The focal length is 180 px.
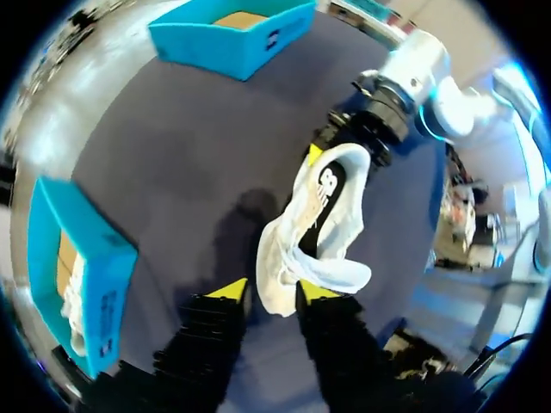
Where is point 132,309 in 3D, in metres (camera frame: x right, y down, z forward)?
(-0.301, 0.209, 0.254)

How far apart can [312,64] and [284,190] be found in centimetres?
35.7

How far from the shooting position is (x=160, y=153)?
29.0 centimetres

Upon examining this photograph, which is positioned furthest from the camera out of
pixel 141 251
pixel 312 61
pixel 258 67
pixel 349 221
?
pixel 312 61

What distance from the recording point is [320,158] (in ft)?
0.803

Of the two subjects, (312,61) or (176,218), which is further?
(312,61)

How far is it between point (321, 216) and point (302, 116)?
0.208 meters

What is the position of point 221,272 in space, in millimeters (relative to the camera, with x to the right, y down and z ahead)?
(-90, 106, 293)

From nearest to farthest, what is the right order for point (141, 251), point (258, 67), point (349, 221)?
point (349, 221)
point (141, 251)
point (258, 67)

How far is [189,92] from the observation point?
306 mm

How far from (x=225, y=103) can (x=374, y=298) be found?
1.739 feet

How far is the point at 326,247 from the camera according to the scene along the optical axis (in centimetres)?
27.3

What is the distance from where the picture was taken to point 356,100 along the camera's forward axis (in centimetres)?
36.3

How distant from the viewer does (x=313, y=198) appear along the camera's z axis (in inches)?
8.76

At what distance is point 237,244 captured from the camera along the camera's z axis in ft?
0.987

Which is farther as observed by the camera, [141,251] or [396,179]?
[396,179]

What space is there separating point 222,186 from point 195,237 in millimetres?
101

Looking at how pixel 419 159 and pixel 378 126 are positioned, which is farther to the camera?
pixel 419 159

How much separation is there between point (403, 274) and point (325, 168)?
0.334m

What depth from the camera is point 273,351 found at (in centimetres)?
29.2

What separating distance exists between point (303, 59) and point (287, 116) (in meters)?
0.217

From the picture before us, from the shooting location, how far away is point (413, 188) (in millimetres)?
368

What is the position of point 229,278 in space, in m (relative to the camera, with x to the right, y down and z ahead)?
(-0.077, 0.117, 0.294)
